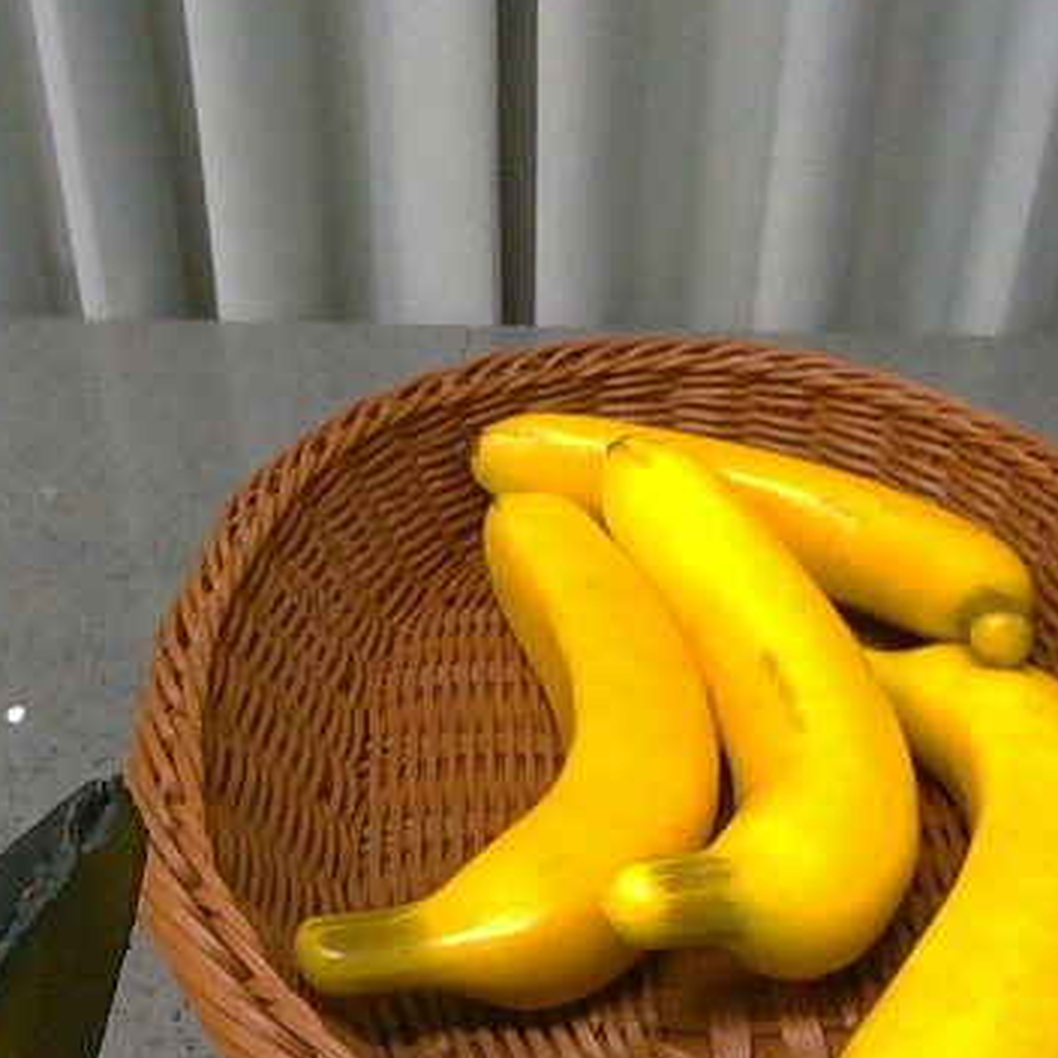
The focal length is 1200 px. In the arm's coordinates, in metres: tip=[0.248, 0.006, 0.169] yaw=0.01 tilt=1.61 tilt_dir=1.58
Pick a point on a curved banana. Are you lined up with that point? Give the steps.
Curved banana: pixel (807, 870)
Going straight down, the gripper lands: below the image
Gap right in the image ≈ 0.052 m
Gap up in the image ≈ 0.100 m
Image right, in the arm's axes = (cos(yaw), sin(yaw)) = (cos(0.01), sin(0.01)) = (1.000, 0.010)
Image up, in the arm's axes = (-sin(yaw), cos(yaw)) = (-0.010, 1.000)
Move = gap right * image right + gap up * image up = 0.052 * (1.000, 0.010) + 0.100 * (-0.010, 1.000) = (0.051, 0.101) m
Goal = tip + move = (0.248, 0.006) + (0.051, 0.101) = (0.299, 0.107) m
Distance to move = sqrt(0.051^2 + 0.101^2) = 0.113 m
Lined up (within 0.02 m)? 0.113 >= 0.02, so no
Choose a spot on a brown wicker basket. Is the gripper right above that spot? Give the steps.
Brown wicker basket: pixel (347, 728)
Going straight down, the gripper lands: below the image
Gap right in the image ≈ -0.051 m
Gap up in the image ≈ 0.186 m
Image right, in the arm's axes = (cos(yaw), sin(yaw)) = (cos(0.01), sin(0.01)) = (1.000, 0.010)
Image up, in the arm's axes = (-sin(yaw), cos(yaw)) = (-0.010, 1.000)
Move = gap right * image right + gap up * image up = -0.051 * (1.000, 0.010) + 0.186 * (-0.010, 1.000) = (-0.053, 0.185) m
Goal = tip + move = (0.248, 0.006) + (-0.053, 0.185) = (0.195, 0.191) m
Distance to move = sqrt((-0.053)^2 + 0.185^2) = 0.192 m
Lined up (within 0.02 m)? 0.192 >= 0.02, so no
